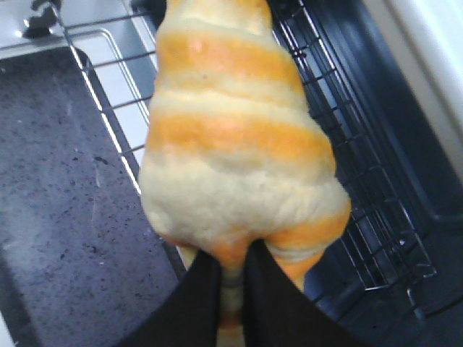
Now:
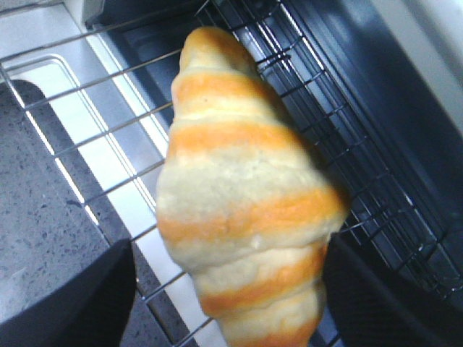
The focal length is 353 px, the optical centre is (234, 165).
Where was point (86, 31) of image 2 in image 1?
[132, 13]
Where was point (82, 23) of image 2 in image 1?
[129, 6]
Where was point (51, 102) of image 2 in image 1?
[95, 68]
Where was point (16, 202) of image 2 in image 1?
[52, 152]
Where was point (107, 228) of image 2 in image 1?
[126, 187]
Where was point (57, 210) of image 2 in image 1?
[86, 164]
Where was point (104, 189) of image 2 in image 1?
[131, 147]
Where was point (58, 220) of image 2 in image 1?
[85, 172]
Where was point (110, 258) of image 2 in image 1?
on the gripper
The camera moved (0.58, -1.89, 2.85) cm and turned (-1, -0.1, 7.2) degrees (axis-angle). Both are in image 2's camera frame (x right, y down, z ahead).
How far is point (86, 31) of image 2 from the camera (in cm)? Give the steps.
In image 1: (132, 13)
Lens distortion: small
With the camera's turn undone = (132, 13) rotated by (1, 0.1, -7.2) degrees = (113, 20)
Shift in x = 113 - 86 = 27 px
Pixels from centre = 113 - 234 = -121 px
Depth = (focal length * move right - pixels from centre * move ahead) / shift = (353 * 0.58 - (-121) * 2.85) / 27 = (204.74 - (-344.85)) / 27 = 549.59 / 27 = 20.4 cm
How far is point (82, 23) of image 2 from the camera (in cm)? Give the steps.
In image 1: (129, 6)
Lens distortion: small
With the camera's turn undone = (129, 6) rotated by (1, 0.1, -7.2) degrees = (109, 13)
Shift in x = 109 - 82 = 27 px
Pixels from centre = 109 - 234 = -125 px
Depth = (focal length * move right - pixels from centre * move ahead) / shift = (353 * 0.58 - (-125) * 2.85) / 27 = (204.74 - (-356.25)) / 27 = 560.99 / 27 = 20.8 cm
